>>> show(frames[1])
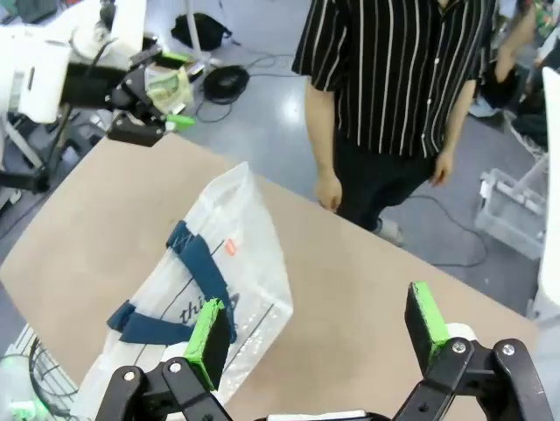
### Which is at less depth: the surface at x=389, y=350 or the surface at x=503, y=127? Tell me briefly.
The surface at x=389, y=350, I think.

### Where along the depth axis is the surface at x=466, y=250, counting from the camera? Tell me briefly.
About 134.3 cm from the camera.

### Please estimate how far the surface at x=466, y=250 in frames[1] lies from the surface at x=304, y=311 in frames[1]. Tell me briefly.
Roughly 117.4 cm.

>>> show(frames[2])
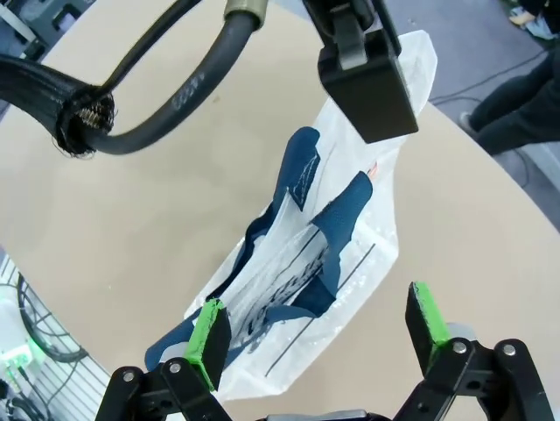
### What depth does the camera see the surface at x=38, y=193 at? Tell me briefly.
Roughly 43.0 cm from the viewpoint.

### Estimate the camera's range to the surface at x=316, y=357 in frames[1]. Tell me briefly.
About 51.0 cm from the camera.

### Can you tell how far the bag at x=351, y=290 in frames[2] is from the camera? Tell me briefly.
Depth: 37.8 cm.

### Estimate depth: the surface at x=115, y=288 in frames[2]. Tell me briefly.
About 40.1 cm.

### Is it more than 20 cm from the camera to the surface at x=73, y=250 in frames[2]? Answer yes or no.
yes

